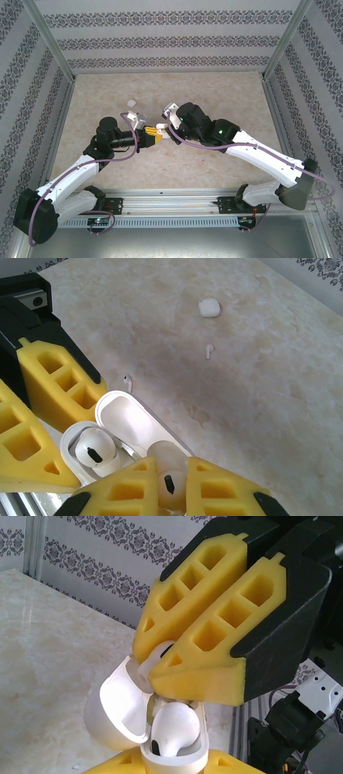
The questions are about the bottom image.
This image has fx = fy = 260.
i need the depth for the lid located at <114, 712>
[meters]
Approximately 0.07 m.
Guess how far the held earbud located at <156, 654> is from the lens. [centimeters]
It's about 11 cm away.
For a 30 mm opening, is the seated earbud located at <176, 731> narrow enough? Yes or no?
yes
